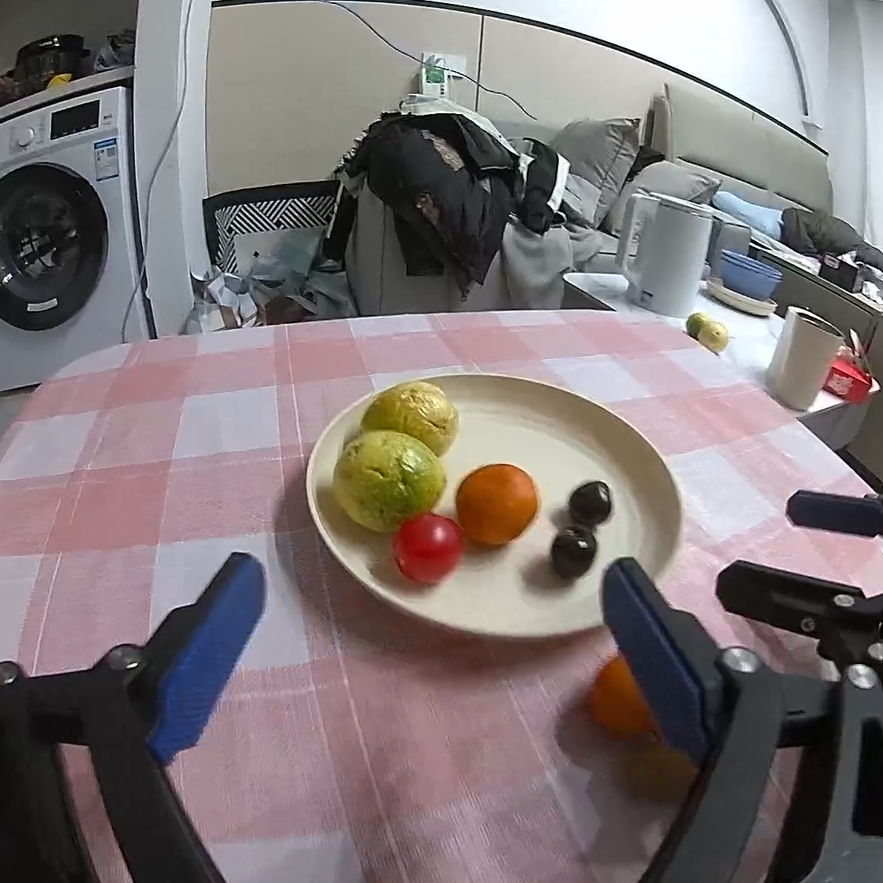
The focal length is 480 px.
From where the camera sits, is the red tomato located at 426,542 farther or closer than the cream plate located at 546,430? Answer: closer
In the image, going from the white kettle to the red tomato located at 426,542, is the direction up or down? Answer: down
Does the red tomato located at 426,542 have to move farther from or closer to the camera to get to the white kettle? Answer: farther
